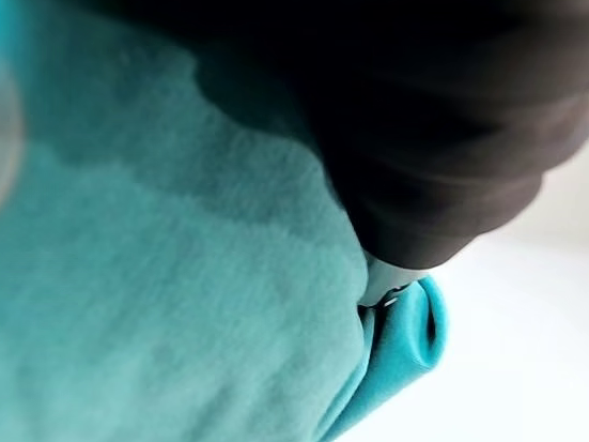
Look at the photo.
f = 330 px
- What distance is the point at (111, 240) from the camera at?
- 6 centimetres
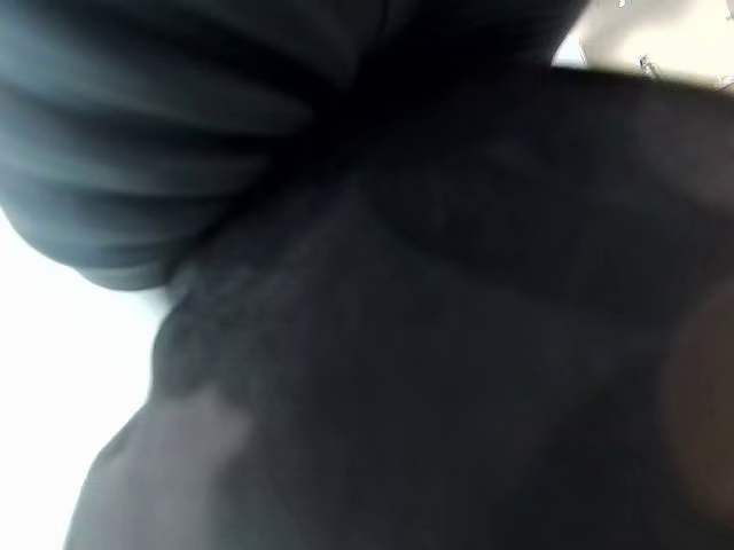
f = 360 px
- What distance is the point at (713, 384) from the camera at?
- 8 centimetres
